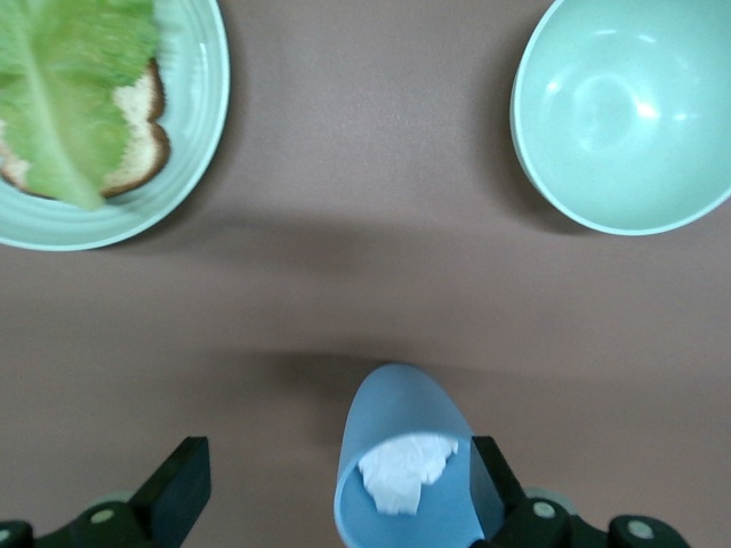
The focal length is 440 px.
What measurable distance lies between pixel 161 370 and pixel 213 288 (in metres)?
0.07

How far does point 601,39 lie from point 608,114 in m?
0.04

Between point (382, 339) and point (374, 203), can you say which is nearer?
point (374, 203)

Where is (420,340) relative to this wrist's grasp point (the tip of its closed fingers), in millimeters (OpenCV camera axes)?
(45, -21, 132)

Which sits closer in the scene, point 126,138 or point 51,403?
point 126,138

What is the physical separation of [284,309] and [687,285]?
271 mm

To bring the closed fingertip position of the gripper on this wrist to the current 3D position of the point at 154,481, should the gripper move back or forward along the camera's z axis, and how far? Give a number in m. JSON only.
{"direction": "back", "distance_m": 0.044}

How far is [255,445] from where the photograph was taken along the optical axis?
0.31m

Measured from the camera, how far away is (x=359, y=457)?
20.4 centimetres

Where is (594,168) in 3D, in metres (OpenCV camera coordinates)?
(0.136, -0.067, 0.265)

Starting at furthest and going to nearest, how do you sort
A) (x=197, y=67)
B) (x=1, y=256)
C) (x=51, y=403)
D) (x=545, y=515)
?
(x=51, y=403), (x=1, y=256), (x=197, y=67), (x=545, y=515)

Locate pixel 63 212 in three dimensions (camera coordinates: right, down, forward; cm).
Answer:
(-18.0, -3.9, 25.8)

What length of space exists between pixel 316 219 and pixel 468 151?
0.335 ft

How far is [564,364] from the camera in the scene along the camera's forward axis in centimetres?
30.6

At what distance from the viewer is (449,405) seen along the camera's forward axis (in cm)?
24.6

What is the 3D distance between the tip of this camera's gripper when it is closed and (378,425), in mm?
58

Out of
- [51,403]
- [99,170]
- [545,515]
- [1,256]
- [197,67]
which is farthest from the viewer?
[51,403]

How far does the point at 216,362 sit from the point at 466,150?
21.1 centimetres

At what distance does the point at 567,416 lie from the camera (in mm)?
315

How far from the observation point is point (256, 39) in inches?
9.84

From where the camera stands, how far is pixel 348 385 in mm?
301

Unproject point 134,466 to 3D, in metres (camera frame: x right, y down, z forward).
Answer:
(-0.164, 0.131, 0.307)

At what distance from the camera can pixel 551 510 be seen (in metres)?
0.10

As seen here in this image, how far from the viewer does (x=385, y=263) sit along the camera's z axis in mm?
283

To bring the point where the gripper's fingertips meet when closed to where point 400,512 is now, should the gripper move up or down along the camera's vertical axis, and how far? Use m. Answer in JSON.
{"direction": "down", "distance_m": 0.071}

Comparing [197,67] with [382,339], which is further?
[382,339]

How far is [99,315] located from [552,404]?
311 millimetres
